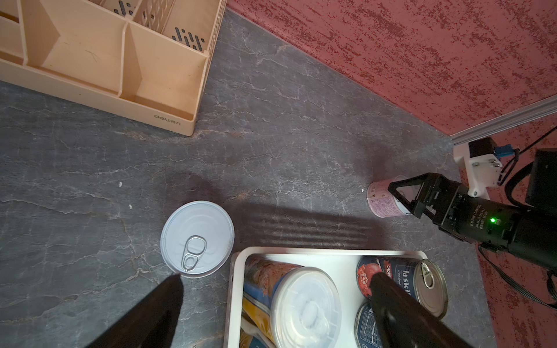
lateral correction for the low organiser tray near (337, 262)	right
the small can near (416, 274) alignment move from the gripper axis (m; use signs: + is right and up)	[0.200, -0.160]
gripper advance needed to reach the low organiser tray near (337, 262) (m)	0.182
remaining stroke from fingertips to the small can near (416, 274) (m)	0.124
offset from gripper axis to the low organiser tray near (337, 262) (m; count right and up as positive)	[0.110, -0.205]
